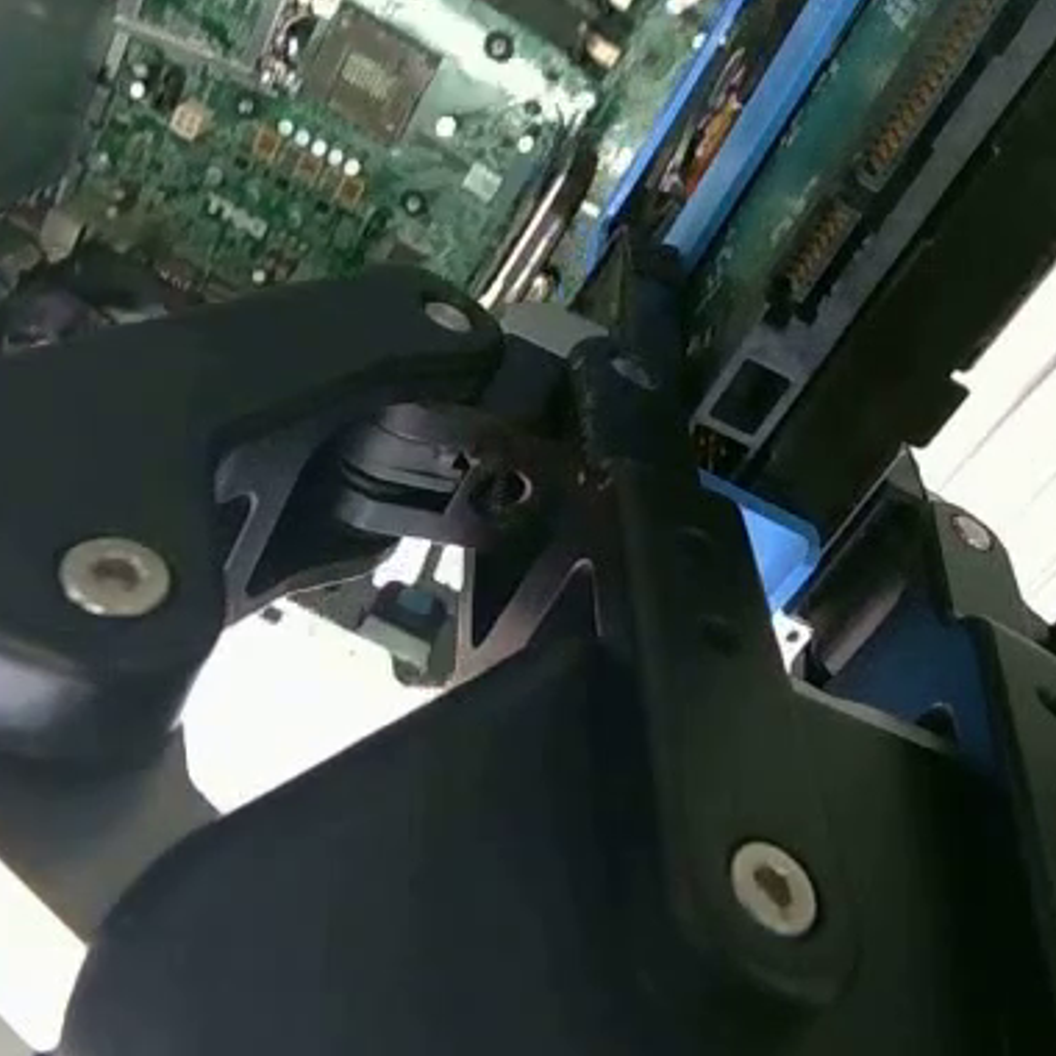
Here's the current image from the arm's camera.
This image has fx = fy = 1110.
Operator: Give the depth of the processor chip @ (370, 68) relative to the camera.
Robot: It's 42.6cm away.
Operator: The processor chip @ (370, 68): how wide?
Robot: roughly 4.3cm
